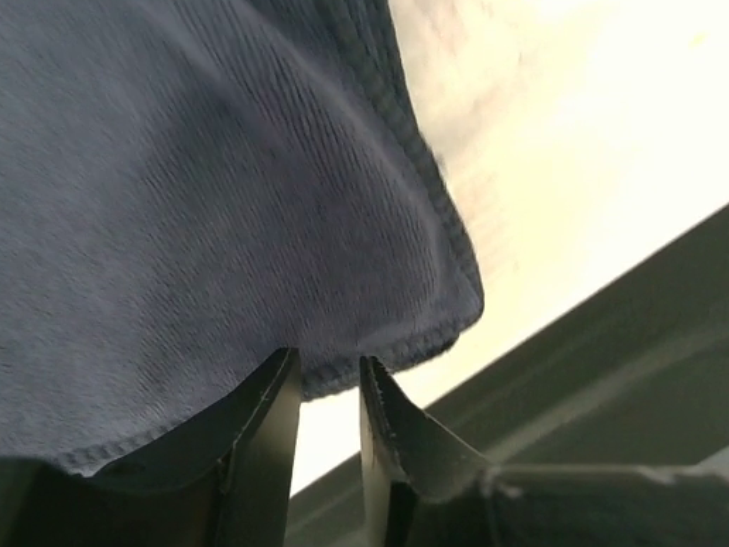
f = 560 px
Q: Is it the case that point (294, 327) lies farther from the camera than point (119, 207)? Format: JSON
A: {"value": true}
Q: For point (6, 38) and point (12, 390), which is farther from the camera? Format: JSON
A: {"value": "point (12, 390)"}
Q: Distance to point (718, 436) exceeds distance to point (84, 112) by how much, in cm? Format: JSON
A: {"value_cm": 12.8}
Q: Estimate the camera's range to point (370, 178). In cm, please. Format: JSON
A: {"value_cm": 13.0}
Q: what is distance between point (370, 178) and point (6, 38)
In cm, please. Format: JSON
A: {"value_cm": 7.8}
